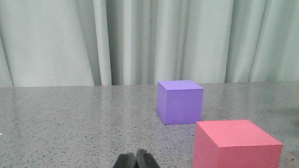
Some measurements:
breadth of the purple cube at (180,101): 7.9 cm
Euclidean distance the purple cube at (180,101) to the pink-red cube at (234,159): 18.5 cm
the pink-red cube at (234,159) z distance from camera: 23.2 cm
